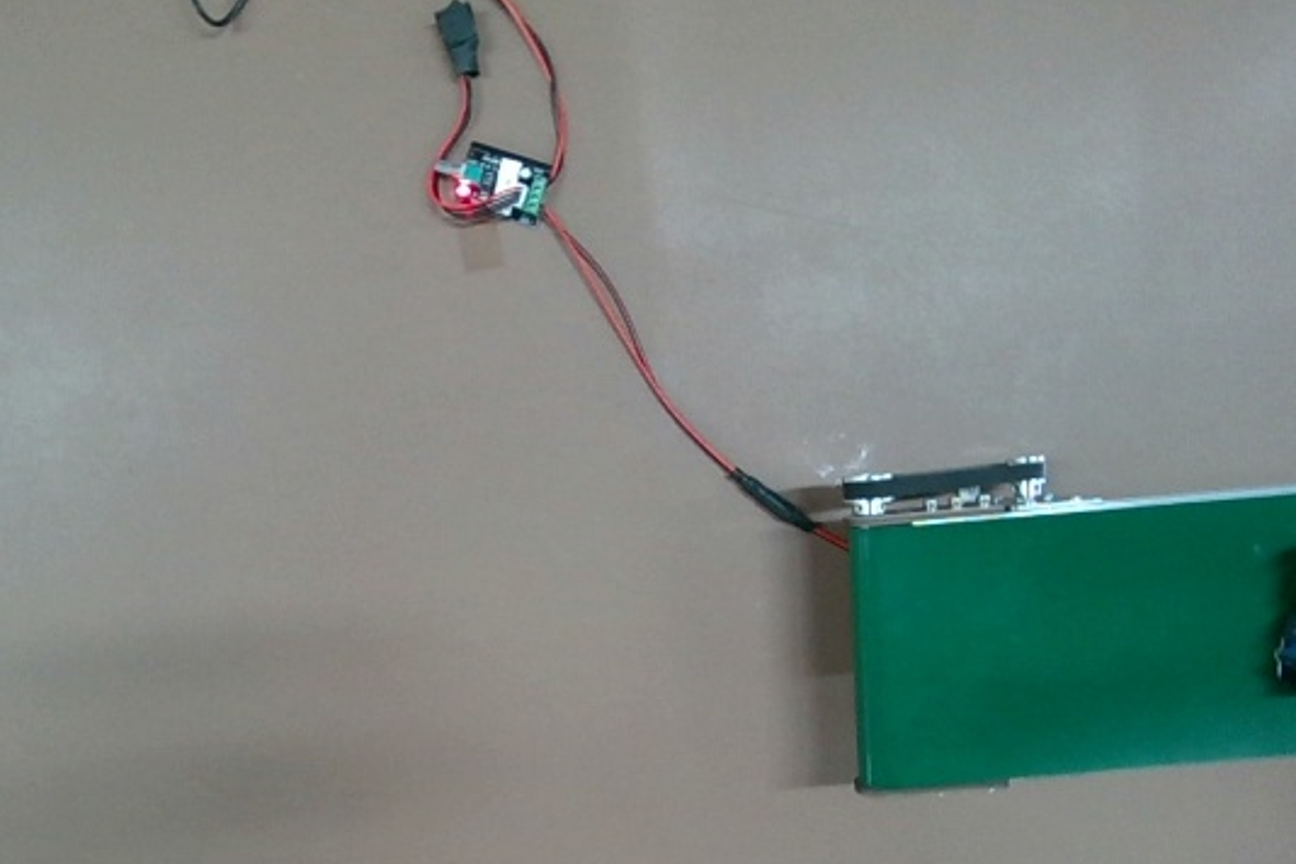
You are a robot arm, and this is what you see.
> width of the small circuit board at 496,173? Tell me briefly.
Close to 1.4 inches.
> how long is the small circuit board at 496,173 actually, not in the image
Tell me briefly.
Roughly 2.0 inches.
> The small circuit board at 496,173 is how far from the camera? Answer in a sentence.
It's roughly 21.1 inches from the lens.
